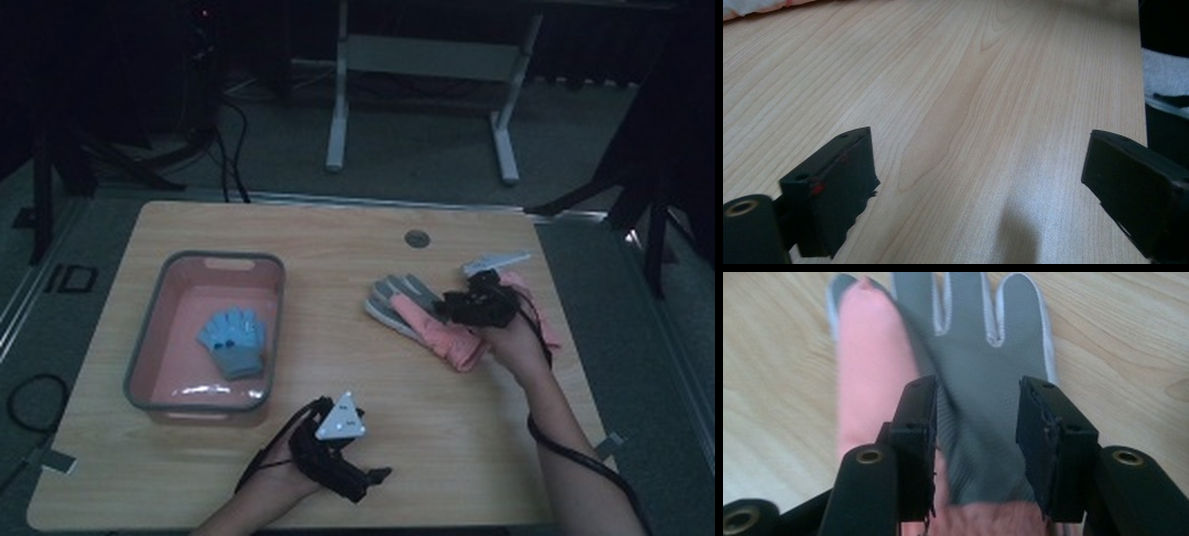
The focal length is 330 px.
The spot at (998,496) and the grey glove at (974,338) sit about 3.2 inches from each other.
The grey glove at (974,338) has a depth from the camera of 6.1 inches.
The nearer to the camera, of the spot at (1186,280) and the spot at (1005,345), is the spot at (1005,345).
Of the spot at (1120,363) and the spot at (998,496), the lower depth value goes to the spot at (998,496).
The spot at (799,424) has a depth from the camera of 7.0 inches.
